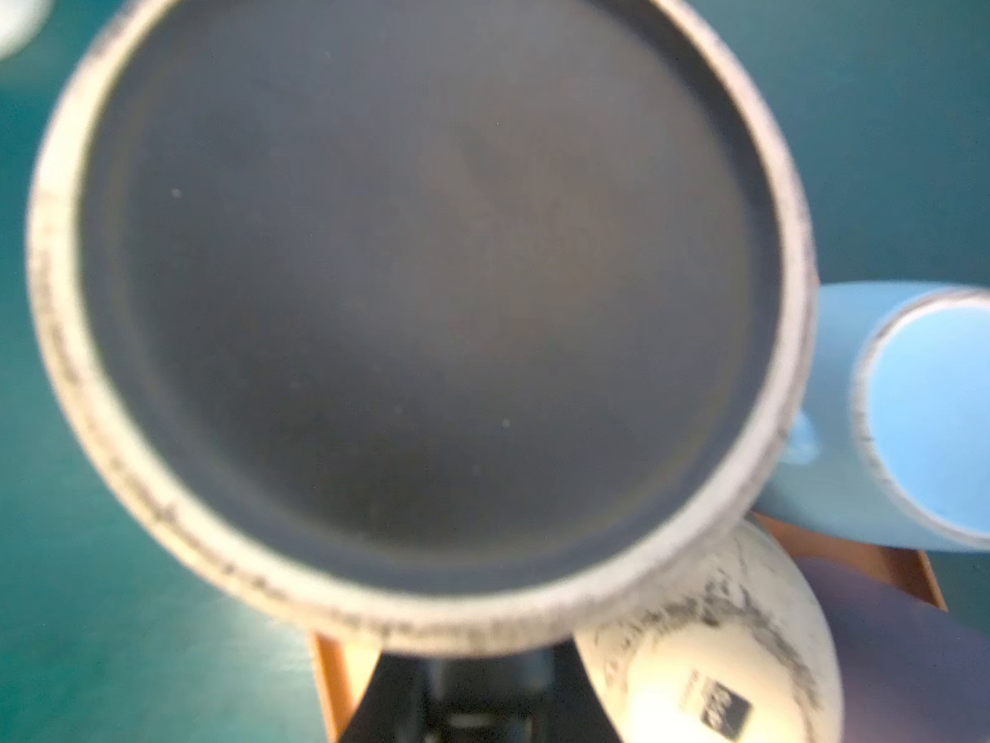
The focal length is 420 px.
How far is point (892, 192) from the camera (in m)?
0.208
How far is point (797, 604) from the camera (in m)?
0.117
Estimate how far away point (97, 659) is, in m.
0.211
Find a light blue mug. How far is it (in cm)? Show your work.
Location: (944, 417)
Edge pixels: (899, 547), (912, 282)
Span in the image = √((912 − 899)² + (547 − 282)²) = 265 px
True span ≈ 6.4 cm
Distance = focal length × true span ÷ span in the image = 420 × 6.4 ÷ 265 = 10.1 cm
